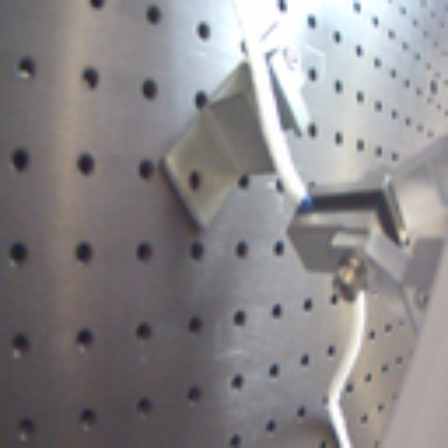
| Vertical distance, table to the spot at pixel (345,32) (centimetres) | 0.0 |
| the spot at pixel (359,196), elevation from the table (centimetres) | 6.5 |
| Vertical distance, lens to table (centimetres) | 13.5 |
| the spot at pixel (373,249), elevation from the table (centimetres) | 8.0 |
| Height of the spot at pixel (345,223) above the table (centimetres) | 6.6 |
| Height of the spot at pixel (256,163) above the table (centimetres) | 1.6 |
